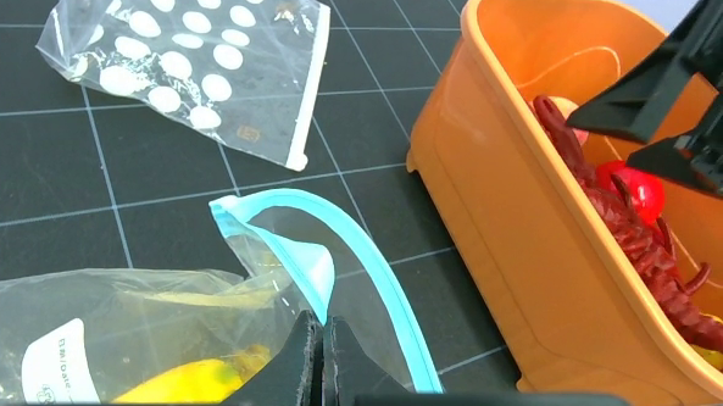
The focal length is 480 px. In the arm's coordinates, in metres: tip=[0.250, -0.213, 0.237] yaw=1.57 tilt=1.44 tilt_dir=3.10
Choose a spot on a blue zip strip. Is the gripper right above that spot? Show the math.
Blue zip strip: pixel (228, 209)
Going straight down, the gripper lands at: (323, 328)
Offset right in the image ~ -0.031 m
Offset up in the image ~ 0.066 m
Image right, in the arm's axes = (cos(yaw), sin(yaw)) = (cos(1.57), sin(1.57)) = (0.001, 1.000)
Image up, in the arm's axes = (-sin(yaw), cos(yaw)) = (-1.000, 0.001)
Move = offset right * image right + offset up * image up = -0.031 * (0.001, 1.000) + 0.066 * (-1.000, 0.001) = (-0.066, -0.031) m
Target = tip + move = (0.250, -0.213) + (-0.066, -0.031) = (0.184, -0.244) m
Length of the move = sqrt((-0.066)**2 + (-0.031)**2) = 0.073 m
Lined up (within 0.02 m)? 0.073 >= 0.02, so no
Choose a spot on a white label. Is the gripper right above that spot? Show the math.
White label: pixel (55, 367)
Going straight down, the gripper lands at: (323, 328)
Offset right in the image ~ -0.120 m
Offset up in the image ~ 0.049 m, ignoring height (the point only appears below the landing spot because of the viewpoint)
Image right, in the arm's axes = (cos(yaw), sin(yaw)) = (cos(1.57), sin(1.57)) = (0.001, 1.000)
Image up, in the arm's axes = (-sin(yaw), cos(yaw)) = (-1.000, 0.001)
Move = offset right * image right + offset up * image up = -0.120 * (0.001, 1.000) + 0.049 * (-1.000, 0.001) = (-0.049, -0.120) m
Target = tip + move = (0.250, -0.213) + (-0.049, -0.120) = (0.201, -0.333) m
Length of the move = sqrt((-0.049)**2 + (-0.120)**2) = 0.130 m
Lined up (within 0.02 m)? 0.130 >= 0.02, so no
